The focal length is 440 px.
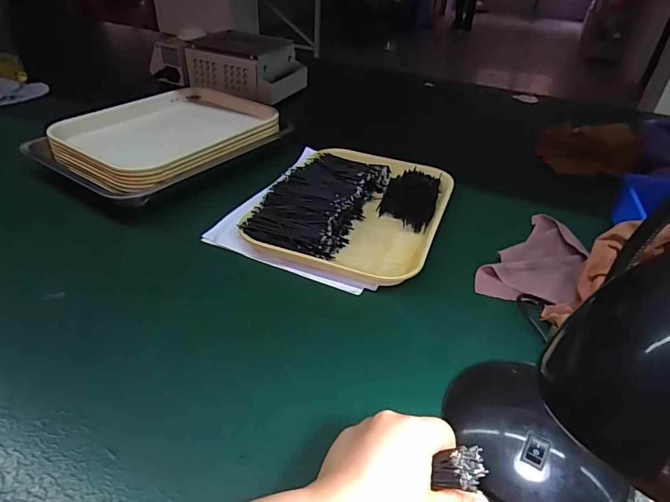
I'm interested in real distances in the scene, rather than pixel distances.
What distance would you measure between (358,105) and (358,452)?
126.8 cm

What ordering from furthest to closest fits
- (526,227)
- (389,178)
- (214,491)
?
(389,178) > (526,227) > (214,491)

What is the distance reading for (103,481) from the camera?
296mm

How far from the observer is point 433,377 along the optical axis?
37.9cm

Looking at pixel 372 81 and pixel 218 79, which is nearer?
pixel 218 79

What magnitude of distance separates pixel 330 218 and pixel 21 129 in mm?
672

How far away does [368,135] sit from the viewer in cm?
141.2

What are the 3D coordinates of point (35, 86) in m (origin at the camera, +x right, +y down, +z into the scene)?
(-0.555, -0.305, 0.808)

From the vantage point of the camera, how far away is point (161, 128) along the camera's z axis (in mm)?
734

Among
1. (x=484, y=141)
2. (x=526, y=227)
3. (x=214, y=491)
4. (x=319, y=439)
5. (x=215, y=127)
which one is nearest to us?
(x=214, y=491)

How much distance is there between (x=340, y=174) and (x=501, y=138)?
92.6 cm

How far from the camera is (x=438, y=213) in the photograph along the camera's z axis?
56.6 centimetres

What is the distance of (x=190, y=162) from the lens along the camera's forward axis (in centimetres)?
57.7

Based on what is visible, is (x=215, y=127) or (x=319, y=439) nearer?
(x=319, y=439)

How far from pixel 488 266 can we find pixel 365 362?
0.653 ft

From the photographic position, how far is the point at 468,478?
265 millimetres

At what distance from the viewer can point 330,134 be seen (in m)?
1.404

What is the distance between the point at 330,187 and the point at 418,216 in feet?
0.405

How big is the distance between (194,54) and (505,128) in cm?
90.9

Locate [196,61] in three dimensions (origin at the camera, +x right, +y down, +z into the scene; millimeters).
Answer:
(-279, -380, 875)

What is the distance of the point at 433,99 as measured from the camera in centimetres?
133.9

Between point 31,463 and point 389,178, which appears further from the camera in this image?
point 389,178

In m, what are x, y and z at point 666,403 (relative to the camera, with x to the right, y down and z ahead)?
(0.101, 0.047, 0.133)
